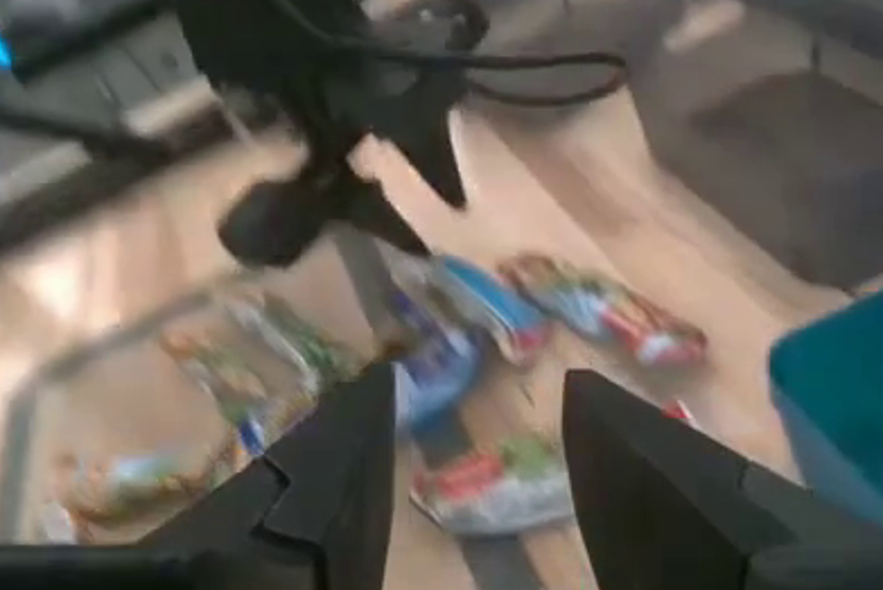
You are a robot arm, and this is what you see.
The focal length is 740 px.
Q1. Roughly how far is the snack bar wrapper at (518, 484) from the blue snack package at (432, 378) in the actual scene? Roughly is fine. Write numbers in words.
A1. Eight centimetres

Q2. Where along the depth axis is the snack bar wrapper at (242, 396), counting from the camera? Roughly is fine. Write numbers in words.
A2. Forty-three centimetres

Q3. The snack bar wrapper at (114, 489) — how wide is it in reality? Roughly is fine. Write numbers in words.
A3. Three centimetres

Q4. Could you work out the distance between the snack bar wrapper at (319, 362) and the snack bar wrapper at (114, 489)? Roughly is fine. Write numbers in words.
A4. Thirteen centimetres

